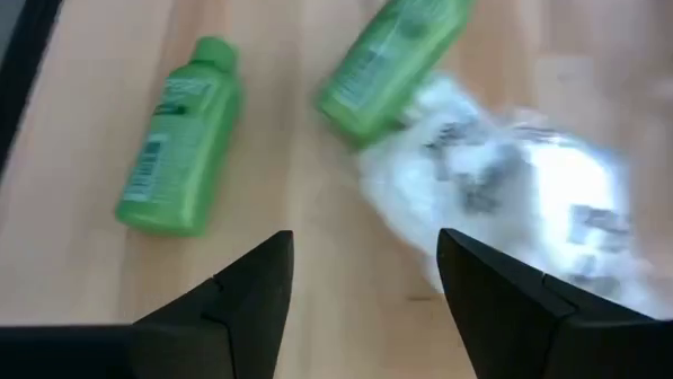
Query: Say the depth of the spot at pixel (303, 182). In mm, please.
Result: 182
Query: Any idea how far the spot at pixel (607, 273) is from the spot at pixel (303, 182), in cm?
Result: 13.6
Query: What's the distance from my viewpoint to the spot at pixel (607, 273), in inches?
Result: 5.7
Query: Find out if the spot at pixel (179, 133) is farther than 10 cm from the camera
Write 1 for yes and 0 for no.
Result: 1
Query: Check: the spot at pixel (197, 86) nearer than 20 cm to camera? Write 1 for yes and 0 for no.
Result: 1
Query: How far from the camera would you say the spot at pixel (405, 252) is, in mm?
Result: 173
